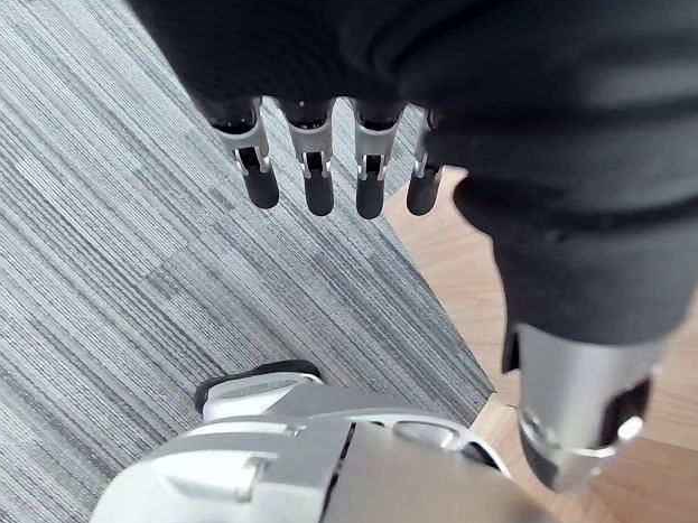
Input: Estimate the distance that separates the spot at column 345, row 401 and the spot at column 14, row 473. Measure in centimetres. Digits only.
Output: 54.8
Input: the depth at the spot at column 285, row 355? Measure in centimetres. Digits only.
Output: 55.8
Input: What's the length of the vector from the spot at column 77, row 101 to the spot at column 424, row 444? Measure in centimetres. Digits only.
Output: 70.1
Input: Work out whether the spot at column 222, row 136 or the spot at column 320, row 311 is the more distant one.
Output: spot at column 320, row 311
